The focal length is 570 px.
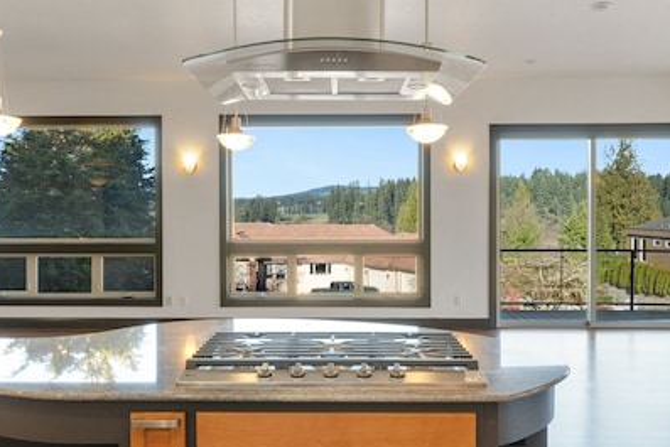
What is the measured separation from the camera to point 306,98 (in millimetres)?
2288

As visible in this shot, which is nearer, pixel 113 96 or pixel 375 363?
pixel 375 363

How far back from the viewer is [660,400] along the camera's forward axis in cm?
410

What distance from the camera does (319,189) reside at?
6849 millimetres

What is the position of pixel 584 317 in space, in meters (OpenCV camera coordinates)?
(2.92, 1.10, 6.71)

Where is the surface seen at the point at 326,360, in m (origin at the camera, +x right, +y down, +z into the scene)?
(-0.03, 0.43, 1.80)

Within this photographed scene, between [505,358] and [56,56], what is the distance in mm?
5354

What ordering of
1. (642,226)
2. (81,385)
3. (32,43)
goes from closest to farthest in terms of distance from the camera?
(81,385), (32,43), (642,226)

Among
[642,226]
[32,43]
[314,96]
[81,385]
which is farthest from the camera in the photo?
[642,226]

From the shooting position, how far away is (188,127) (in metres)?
6.70

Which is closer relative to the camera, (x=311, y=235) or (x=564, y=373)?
(x=564, y=373)

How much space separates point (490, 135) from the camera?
6.64 meters

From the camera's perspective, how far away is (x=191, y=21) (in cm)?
461

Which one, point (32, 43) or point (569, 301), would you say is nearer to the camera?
point (32, 43)

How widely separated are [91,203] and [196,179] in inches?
51.7

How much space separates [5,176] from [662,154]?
7.70m

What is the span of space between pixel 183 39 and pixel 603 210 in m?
4.92

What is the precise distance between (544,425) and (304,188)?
5240mm

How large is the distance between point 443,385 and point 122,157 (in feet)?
19.9

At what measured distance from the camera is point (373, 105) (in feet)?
21.9

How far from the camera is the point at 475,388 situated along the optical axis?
5.25 feet

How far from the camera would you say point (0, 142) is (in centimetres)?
687

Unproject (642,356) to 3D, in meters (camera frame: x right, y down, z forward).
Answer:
(2.86, 1.24, 5.35)
